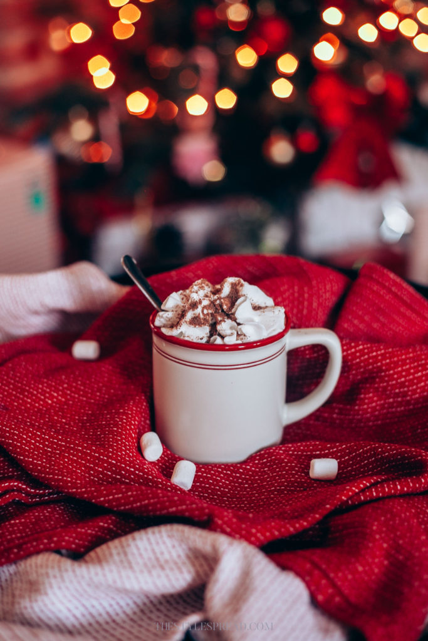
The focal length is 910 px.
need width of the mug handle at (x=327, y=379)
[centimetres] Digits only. 3.8
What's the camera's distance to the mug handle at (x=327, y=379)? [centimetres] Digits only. 61.4
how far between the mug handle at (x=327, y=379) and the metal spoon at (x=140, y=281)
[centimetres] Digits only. 14.3
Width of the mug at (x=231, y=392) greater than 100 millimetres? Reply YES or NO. NO
